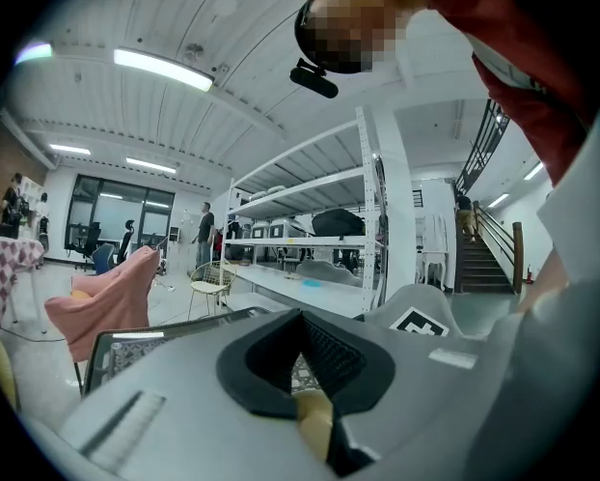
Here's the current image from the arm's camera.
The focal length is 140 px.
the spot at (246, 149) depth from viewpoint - 2.53 meters
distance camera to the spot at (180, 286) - 2.53 meters
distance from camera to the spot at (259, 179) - 1.76 meters
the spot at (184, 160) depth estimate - 2.46 meters
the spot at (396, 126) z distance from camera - 1.05 meters
